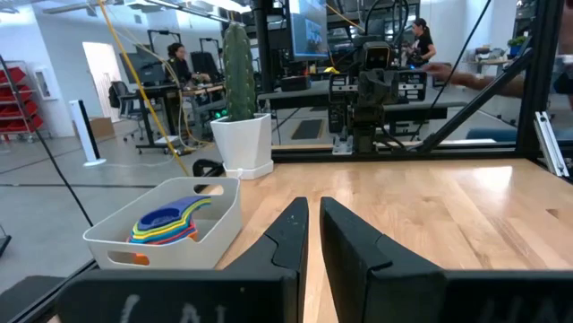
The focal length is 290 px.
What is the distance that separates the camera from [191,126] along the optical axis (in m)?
4.762

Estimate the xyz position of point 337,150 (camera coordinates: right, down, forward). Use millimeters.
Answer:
(129, -38, 777)

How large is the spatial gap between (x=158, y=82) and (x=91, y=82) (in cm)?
234.8

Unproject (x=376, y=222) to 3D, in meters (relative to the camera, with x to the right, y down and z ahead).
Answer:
(0.138, 0.090, 0.456)

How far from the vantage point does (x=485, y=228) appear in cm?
41.3

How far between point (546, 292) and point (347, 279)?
0.152ft

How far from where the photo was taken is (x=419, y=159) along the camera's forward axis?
2.306 feet

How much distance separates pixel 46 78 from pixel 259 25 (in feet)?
20.046

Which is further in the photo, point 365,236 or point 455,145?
point 455,145

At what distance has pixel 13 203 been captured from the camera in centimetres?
290.5

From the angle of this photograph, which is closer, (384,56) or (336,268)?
(336,268)

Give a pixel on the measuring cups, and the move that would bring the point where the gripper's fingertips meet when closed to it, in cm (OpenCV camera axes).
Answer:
[166,224], offset (-16.1, 5.5, 24.7)

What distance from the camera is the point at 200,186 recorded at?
505 millimetres

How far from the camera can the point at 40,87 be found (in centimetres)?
534.0

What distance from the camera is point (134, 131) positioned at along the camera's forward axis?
199.70 inches

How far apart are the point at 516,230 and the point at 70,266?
227.7 centimetres

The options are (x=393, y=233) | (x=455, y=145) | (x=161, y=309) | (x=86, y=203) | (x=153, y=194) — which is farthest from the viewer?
(x=86, y=203)

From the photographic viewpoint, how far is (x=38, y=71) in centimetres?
527.1
